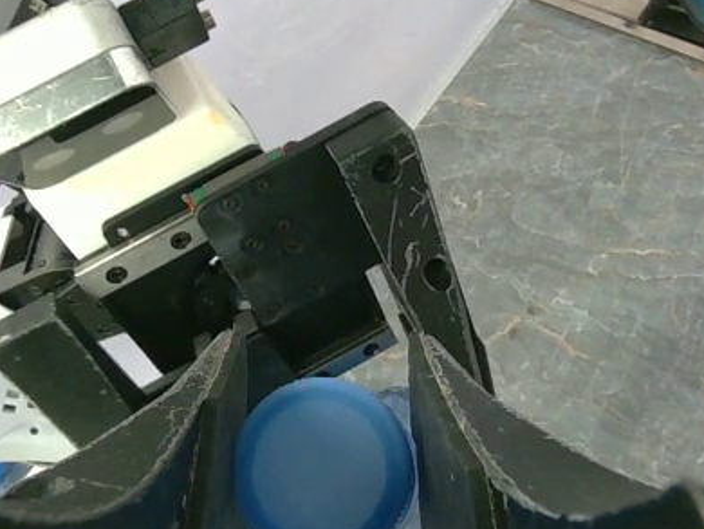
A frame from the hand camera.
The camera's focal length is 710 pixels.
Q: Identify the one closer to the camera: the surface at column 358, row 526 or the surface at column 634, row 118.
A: The nearer to the camera, of the surface at column 358, row 526 and the surface at column 634, row 118, is the surface at column 358, row 526.
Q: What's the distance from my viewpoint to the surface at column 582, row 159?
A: Measured from the camera, the surface at column 582, row 159 is 648 mm away.
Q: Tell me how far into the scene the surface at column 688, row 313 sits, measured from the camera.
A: Relative to the camera, the surface at column 688, row 313 sits at a depth of 529 mm.
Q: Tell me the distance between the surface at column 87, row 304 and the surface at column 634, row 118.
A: From the surface at column 87, row 304 to the surface at column 634, row 118 it is 560 mm.
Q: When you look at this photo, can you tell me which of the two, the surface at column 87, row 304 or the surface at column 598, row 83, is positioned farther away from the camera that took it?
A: Depth comparison of the surface at column 87, row 304 and the surface at column 598, row 83: the farther is the surface at column 598, row 83.
